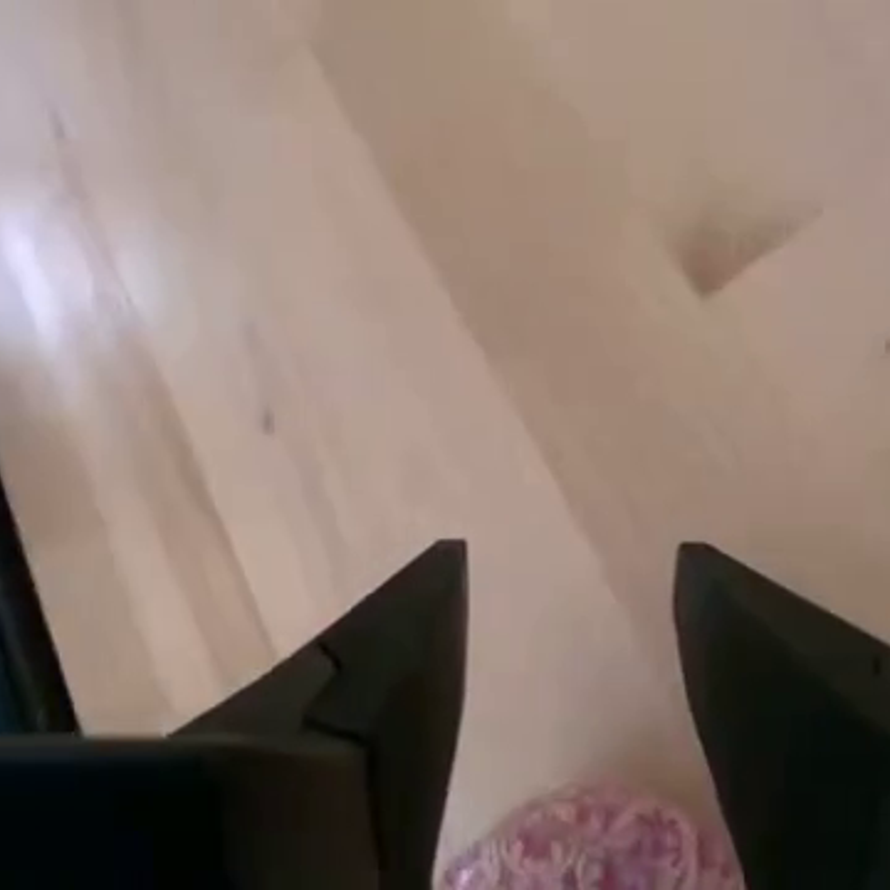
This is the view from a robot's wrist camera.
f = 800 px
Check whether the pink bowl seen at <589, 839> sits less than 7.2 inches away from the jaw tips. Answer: yep
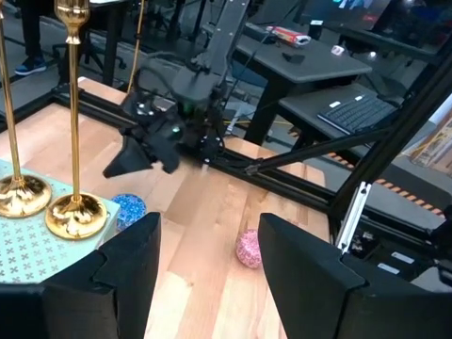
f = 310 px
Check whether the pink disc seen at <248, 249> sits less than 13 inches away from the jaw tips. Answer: nope
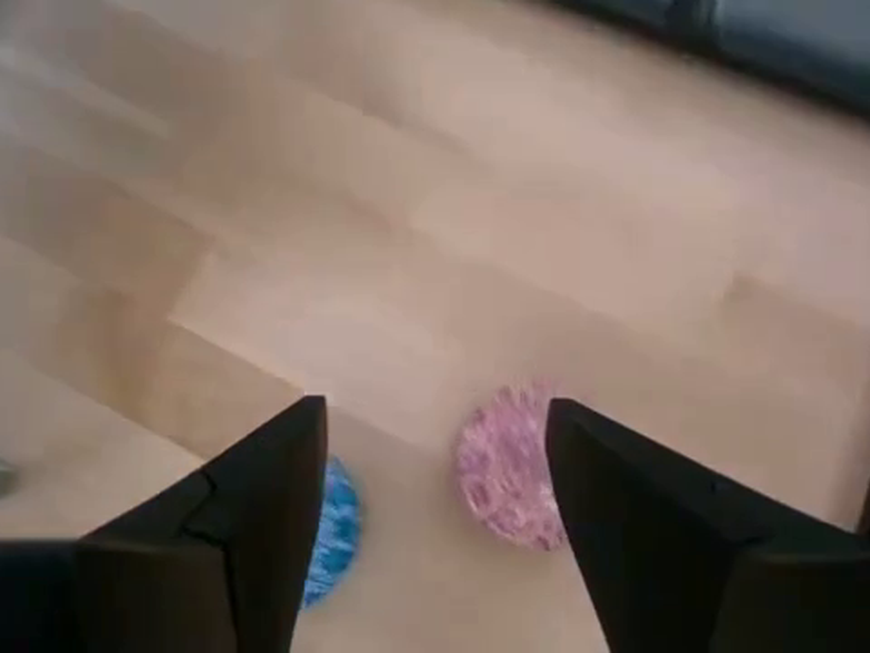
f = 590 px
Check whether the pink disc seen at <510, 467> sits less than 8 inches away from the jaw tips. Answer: yep
